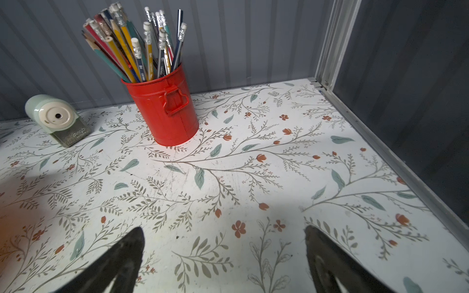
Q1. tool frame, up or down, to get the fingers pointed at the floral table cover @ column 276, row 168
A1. down

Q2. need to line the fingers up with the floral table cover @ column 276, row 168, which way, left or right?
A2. right

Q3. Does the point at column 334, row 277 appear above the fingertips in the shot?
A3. no

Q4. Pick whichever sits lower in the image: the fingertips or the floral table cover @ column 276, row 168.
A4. the fingertips

